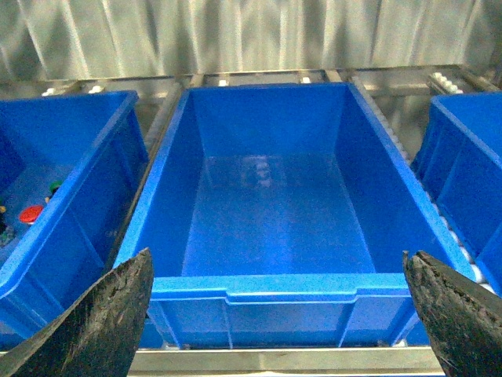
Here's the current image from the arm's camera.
Q1. Would the gripper still be short of the bare box at (290,294) after advancing 90 millimetres in the direction it points?
A1. Yes

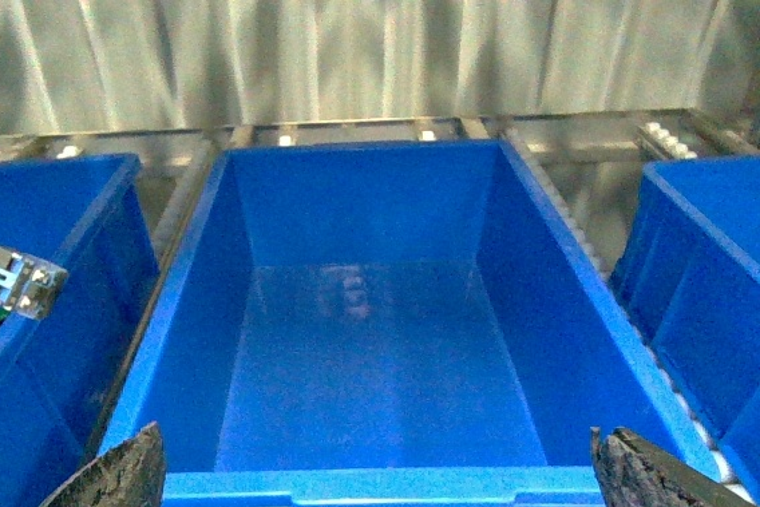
Q2. Would the gripper still be short of the box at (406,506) after advancing 70 millimetres in the direction it points?
A2. Yes

